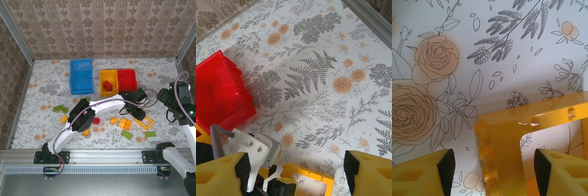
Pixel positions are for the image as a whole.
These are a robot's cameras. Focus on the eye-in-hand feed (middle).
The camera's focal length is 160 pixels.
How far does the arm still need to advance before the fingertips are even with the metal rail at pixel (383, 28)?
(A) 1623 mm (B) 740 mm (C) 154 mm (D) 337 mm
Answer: (D)
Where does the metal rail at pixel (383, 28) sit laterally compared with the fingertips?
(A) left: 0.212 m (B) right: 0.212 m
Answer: (B)
